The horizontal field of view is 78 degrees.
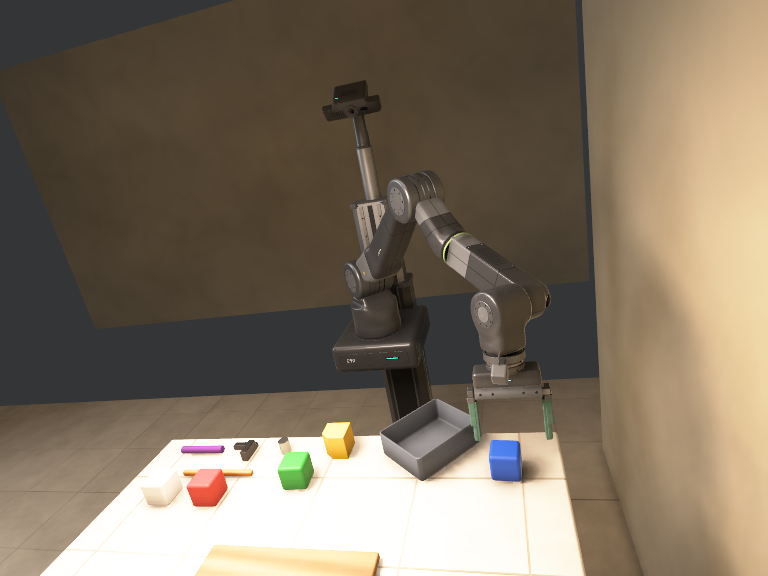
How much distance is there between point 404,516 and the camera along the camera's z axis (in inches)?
29.86

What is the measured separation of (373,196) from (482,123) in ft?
8.297

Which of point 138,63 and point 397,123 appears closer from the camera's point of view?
point 397,123

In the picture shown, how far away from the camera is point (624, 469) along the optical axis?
164.9 cm

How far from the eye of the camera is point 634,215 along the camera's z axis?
3.885 feet

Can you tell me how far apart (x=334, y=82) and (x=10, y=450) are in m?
3.491

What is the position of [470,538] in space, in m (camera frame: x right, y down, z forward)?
(0.128, 0.370, 0.696)

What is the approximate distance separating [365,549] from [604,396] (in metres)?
1.501

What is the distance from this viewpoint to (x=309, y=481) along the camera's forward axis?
0.870 m

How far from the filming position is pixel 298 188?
4233mm

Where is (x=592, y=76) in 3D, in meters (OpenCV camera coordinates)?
(0.664, -0.673, 1.499)

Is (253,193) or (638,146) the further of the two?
(253,193)

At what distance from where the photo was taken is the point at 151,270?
4.882 metres

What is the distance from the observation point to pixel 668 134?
2.929 ft

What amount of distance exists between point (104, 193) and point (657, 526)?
5150mm

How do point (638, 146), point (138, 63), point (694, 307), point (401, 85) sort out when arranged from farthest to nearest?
point (138, 63) > point (401, 85) > point (638, 146) > point (694, 307)

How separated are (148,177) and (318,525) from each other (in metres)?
4.555

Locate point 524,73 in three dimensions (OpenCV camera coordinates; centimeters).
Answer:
(105.7, -161.3, 354.0)

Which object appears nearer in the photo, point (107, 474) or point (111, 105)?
point (107, 474)

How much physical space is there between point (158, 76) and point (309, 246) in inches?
77.88

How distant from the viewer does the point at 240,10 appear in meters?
3.816

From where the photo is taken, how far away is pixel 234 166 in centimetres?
429.1

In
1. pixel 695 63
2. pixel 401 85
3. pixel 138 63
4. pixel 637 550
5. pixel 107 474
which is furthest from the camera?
pixel 138 63
